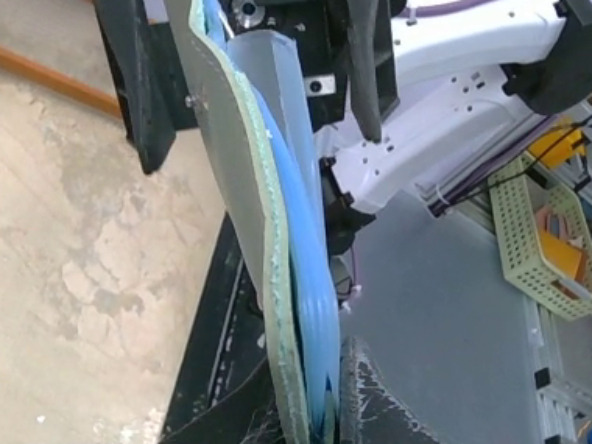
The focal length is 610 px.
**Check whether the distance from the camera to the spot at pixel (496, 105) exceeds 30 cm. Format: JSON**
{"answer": true}

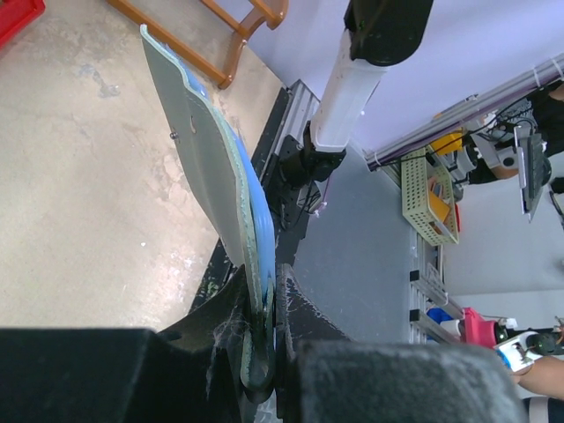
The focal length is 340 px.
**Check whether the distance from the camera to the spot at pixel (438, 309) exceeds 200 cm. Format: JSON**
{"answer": false}

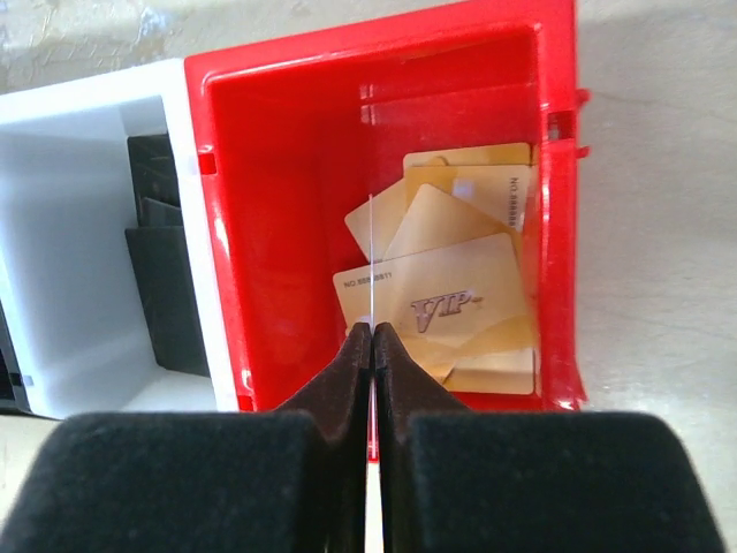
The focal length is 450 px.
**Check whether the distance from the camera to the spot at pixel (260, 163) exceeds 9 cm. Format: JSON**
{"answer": true}

